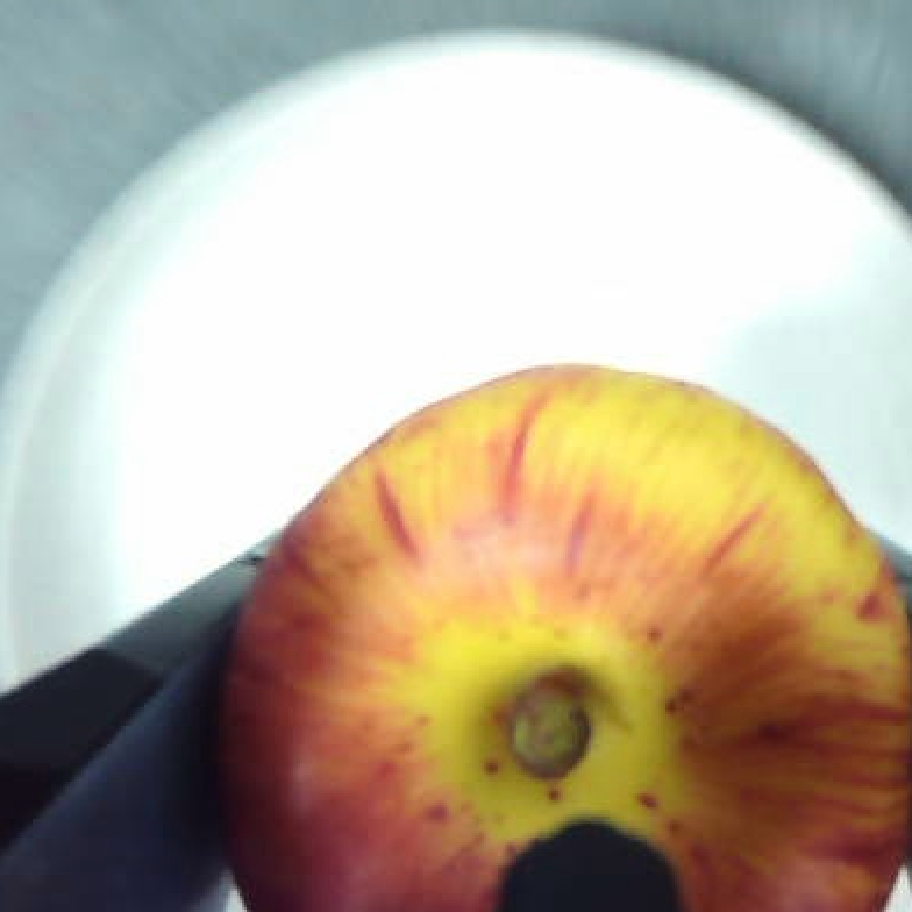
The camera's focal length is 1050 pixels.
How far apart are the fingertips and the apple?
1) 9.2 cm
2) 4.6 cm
2)
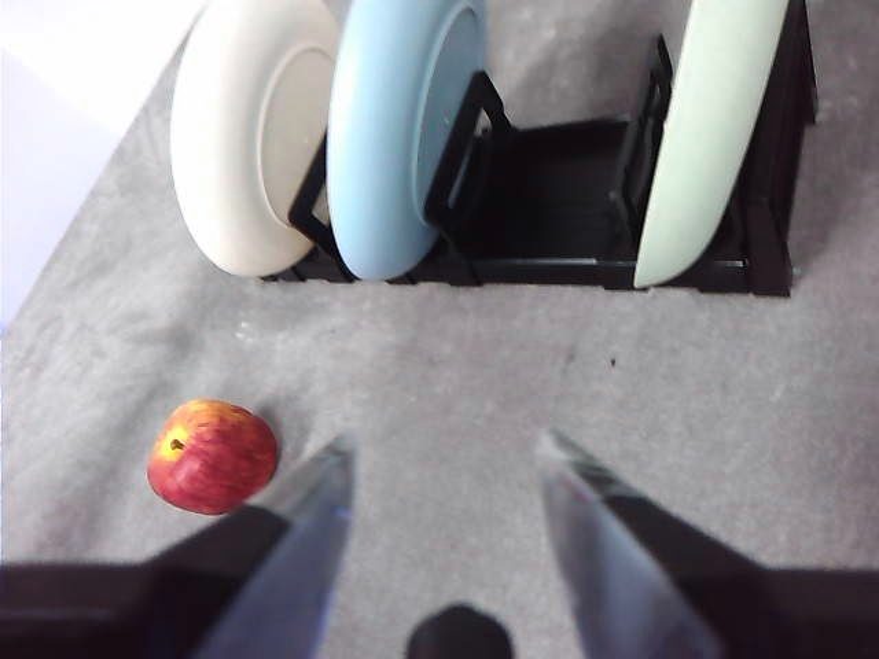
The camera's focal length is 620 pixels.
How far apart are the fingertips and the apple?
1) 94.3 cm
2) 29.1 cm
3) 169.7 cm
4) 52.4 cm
2)
